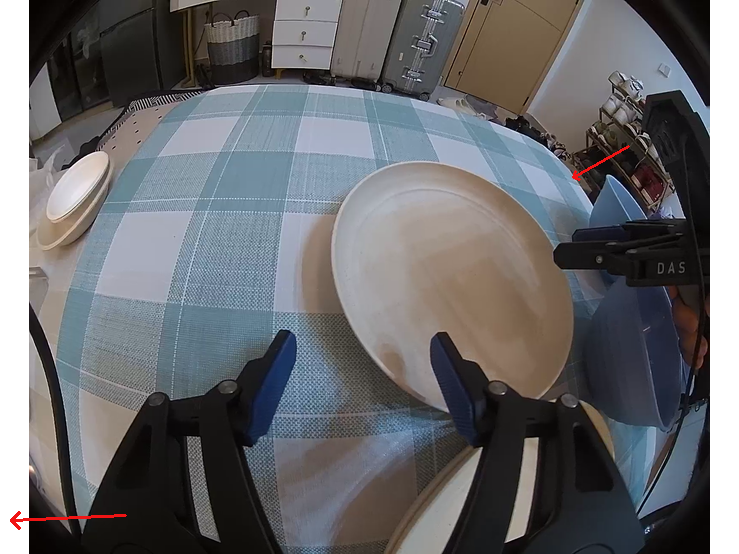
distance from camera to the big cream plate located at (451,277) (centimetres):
21.6
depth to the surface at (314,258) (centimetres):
20.3
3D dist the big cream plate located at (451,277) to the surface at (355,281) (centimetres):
8.5
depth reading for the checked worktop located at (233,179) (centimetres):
22.7
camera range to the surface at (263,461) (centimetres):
12.2
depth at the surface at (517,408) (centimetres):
6.3
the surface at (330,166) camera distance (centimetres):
26.1
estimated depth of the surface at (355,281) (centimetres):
19.1
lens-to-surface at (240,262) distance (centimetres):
18.8
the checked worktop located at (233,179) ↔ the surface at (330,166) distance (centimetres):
10.3
